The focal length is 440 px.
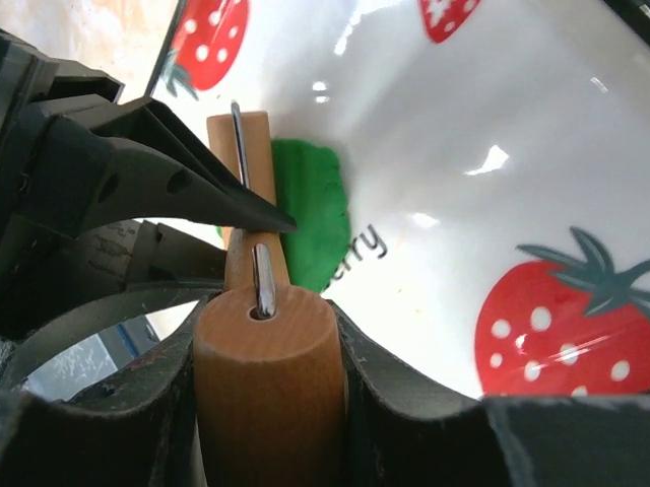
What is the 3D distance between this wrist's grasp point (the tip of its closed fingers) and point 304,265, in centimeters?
9.1

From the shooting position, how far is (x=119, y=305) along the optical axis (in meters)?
0.135

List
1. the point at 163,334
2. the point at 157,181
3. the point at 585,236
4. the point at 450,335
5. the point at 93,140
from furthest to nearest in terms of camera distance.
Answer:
the point at 163,334, the point at 450,335, the point at 585,236, the point at 157,181, the point at 93,140

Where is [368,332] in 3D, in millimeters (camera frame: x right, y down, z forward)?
(22, 47, 235)

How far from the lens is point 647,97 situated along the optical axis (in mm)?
140

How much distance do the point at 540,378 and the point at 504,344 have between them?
0.019 metres

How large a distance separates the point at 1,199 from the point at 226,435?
0.062 m

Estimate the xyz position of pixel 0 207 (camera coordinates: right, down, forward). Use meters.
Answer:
(-0.062, -0.007, 0.078)

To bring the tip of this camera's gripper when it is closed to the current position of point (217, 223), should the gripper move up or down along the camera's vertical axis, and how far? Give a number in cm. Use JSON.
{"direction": "up", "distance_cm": 2.8}

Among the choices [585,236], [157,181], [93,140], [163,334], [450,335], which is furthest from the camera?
[163,334]

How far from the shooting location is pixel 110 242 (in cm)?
15.1

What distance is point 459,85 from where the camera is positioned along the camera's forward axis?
0.560ft

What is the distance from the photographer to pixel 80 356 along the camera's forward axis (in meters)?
0.515

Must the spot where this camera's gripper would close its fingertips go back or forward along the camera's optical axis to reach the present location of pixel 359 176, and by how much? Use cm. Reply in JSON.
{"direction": "forward", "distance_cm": 6.1}

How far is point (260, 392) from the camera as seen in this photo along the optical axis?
80 millimetres

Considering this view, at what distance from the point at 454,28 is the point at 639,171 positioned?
0.259 feet

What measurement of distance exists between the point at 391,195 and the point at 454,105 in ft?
0.154

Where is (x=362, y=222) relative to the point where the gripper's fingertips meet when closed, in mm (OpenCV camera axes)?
(34, -32, 69)

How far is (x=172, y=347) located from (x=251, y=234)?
0.265 feet

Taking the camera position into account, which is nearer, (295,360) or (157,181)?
(295,360)

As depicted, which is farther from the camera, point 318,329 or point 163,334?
point 163,334

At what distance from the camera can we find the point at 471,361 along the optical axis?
7.97 inches

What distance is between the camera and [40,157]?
7.7 centimetres

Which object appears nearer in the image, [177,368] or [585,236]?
[177,368]

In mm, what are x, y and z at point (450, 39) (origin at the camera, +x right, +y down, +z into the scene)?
(46, -76, 168)

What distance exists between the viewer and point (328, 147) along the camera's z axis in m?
0.215

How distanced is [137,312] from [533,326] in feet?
0.497
